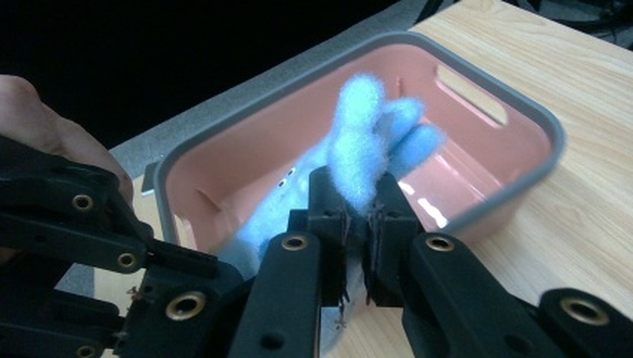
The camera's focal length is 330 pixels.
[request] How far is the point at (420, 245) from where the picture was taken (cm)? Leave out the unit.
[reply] 6.9
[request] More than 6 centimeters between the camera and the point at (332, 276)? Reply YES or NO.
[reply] YES
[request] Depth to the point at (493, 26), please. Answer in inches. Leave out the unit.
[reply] 16.1
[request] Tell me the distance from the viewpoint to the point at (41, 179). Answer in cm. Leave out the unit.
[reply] 9.0
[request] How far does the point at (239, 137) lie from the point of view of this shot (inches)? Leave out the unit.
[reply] 12.2
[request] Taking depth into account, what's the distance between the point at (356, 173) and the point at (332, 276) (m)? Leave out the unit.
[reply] 0.030
